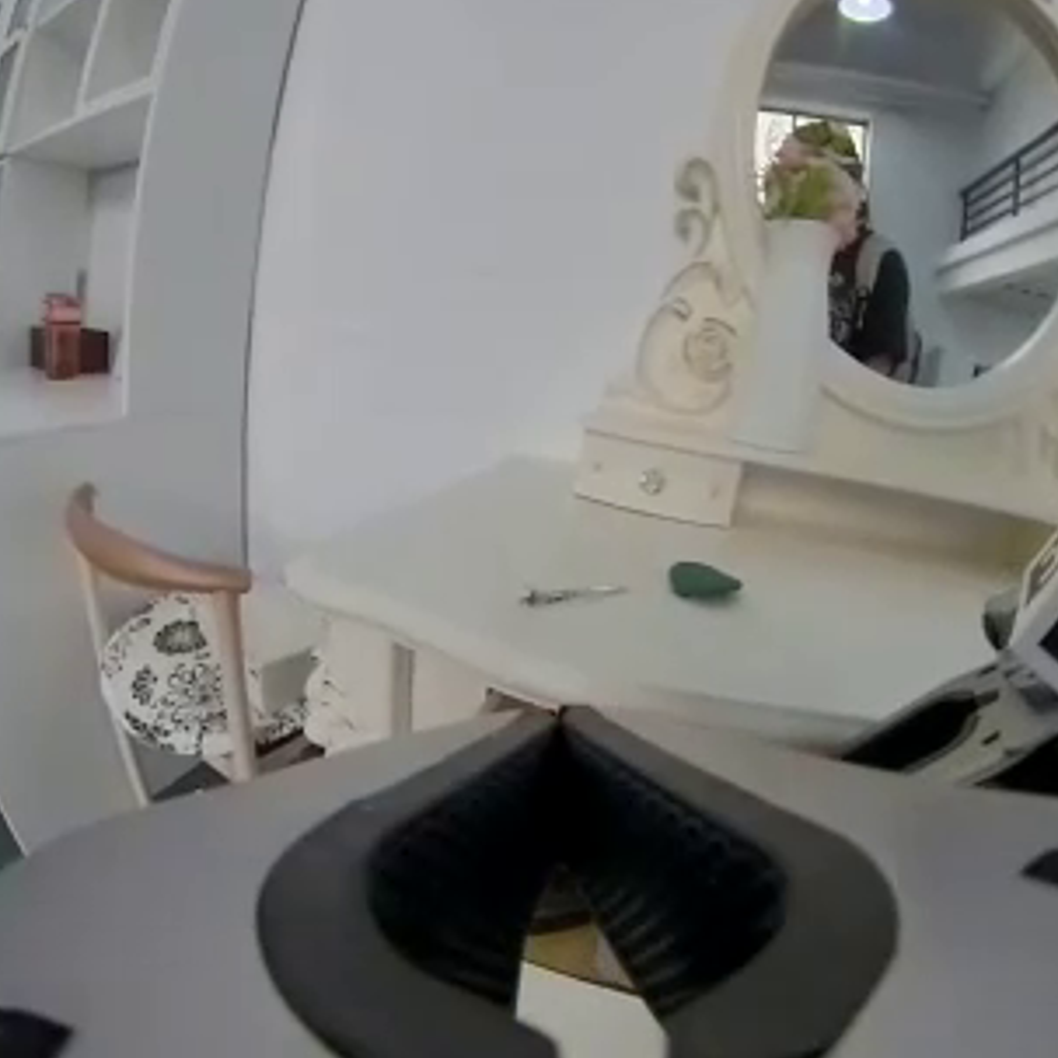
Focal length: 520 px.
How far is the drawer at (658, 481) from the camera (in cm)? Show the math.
Physical size: about 16.8 cm
Edges: (581, 467), (735, 496)
Size in pixels = sqrt((735 - 581)^2 + (496 - 467)^2) = 157 px
Depth = focal length * physical size / size in pixels = 520 * 16.8 / 157 = 55.6 cm
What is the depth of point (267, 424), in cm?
90.1
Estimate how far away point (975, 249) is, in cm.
52.3
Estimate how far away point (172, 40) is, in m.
0.549
